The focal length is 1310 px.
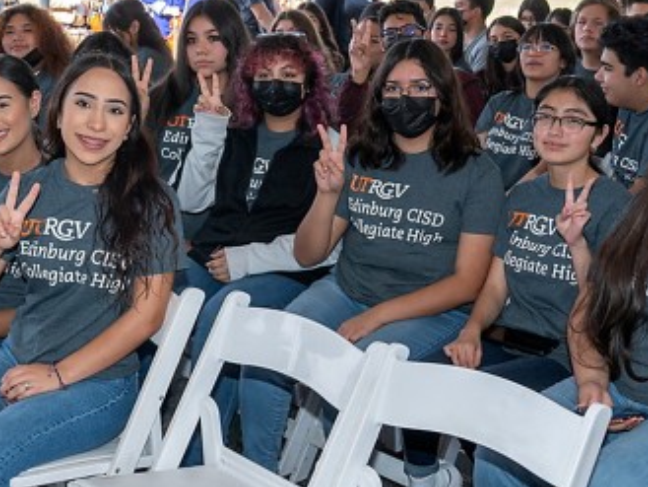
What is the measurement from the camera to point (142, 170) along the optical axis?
3.09 meters

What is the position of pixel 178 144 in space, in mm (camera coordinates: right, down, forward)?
(-487, -329, 4360)

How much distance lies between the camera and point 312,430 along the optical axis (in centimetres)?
377

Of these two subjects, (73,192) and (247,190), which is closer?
(73,192)

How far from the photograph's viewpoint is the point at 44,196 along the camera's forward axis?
121 inches

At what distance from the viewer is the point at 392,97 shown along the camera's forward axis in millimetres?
3548

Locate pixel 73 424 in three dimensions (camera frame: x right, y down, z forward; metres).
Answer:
(-0.55, 0.40, 2.86)

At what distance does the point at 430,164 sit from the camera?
3.54 metres

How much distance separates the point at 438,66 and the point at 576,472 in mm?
1634

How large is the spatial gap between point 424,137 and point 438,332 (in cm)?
54

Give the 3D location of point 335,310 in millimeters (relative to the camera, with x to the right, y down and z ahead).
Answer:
(32, 183, 3578)

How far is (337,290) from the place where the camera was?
3.67 metres

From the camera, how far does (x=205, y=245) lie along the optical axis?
400cm

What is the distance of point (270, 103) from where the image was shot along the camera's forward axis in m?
3.86

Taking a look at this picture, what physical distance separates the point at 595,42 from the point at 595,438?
3.91 m

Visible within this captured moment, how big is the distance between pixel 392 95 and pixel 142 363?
39.6 inches

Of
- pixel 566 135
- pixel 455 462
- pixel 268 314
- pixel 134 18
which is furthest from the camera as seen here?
pixel 134 18

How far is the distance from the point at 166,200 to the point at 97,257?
215 mm

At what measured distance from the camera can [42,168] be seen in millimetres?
3144

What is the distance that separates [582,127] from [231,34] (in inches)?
60.0

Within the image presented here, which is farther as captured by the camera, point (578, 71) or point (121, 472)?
point (578, 71)

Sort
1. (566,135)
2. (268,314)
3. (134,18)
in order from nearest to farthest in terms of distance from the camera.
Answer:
(268,314), (566,135), (134,18)

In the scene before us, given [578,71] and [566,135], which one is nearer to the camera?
[566,135]
